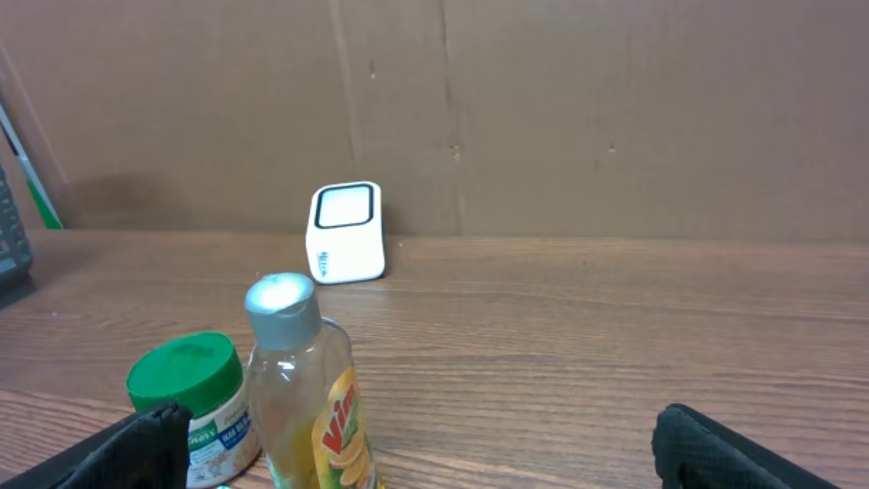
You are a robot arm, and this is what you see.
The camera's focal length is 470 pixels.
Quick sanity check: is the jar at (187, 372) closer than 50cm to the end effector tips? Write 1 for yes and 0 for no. 1
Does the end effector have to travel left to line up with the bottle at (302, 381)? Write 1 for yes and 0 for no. 1
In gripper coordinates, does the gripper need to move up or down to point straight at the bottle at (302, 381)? down
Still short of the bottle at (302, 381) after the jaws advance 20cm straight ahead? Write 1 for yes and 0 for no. 0
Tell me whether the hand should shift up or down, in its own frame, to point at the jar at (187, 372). down
